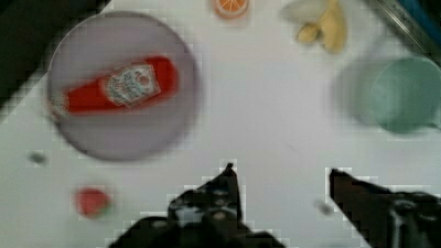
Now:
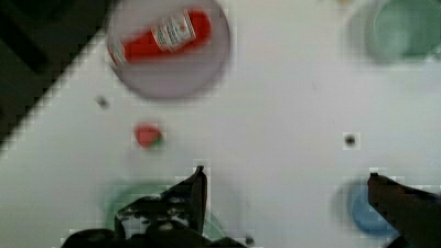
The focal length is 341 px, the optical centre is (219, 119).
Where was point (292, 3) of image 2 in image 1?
out of view
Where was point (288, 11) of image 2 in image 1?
out of view
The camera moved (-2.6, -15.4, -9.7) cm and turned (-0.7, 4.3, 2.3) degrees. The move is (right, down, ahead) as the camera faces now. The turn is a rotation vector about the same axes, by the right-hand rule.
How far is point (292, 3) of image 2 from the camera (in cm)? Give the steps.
Match in image 1: out of view, so can't triangulate
Estimated depth: about 58.3 cm
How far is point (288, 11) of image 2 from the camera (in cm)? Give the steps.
Match in image 1: out of view, so can't triangulate
Estimated depth: about 58.3 cm
